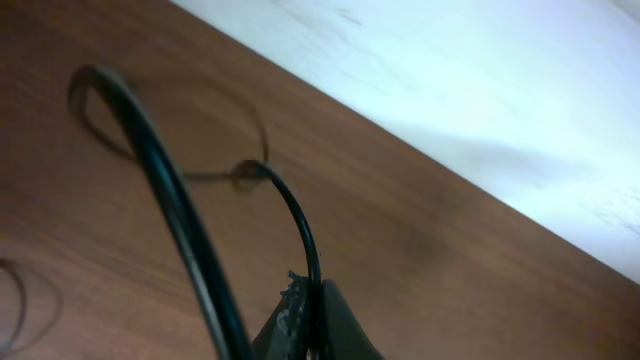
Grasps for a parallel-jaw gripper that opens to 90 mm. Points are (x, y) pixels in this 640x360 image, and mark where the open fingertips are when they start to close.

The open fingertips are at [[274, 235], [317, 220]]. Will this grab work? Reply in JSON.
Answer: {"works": false, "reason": "off_balance"}

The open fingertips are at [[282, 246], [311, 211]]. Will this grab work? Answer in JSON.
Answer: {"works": true}

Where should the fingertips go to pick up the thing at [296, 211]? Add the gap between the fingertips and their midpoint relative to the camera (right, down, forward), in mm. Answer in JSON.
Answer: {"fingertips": [[280, 244], [311, 211]], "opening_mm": 55, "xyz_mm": [-28, 55, 379]}

